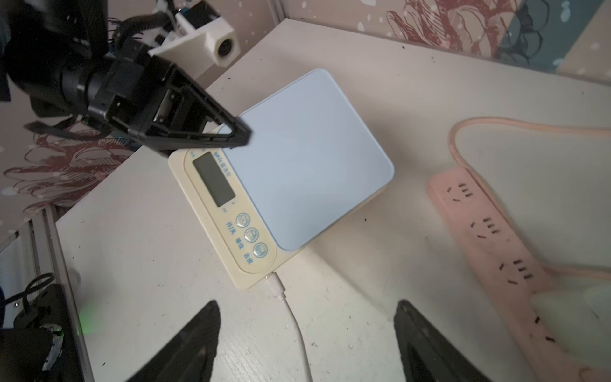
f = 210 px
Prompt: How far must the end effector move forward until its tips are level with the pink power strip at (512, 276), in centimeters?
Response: Around 8.2 cm to go.

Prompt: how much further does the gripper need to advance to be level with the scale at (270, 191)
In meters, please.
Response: The scale at (270, 191) is 0.106 m ahead.

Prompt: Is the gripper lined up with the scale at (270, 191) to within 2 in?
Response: yes

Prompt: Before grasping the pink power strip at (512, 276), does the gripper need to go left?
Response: no

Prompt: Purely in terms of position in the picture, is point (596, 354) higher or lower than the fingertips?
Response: Point (596, 354) is lower in the picture.

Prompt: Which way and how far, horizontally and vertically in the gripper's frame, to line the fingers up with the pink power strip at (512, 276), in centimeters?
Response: The gripper should go 18.9 cm to the right and 6.8 cm down.

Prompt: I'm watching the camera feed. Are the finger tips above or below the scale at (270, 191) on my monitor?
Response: In the image, the finger tips are below the scale at (270, 191).

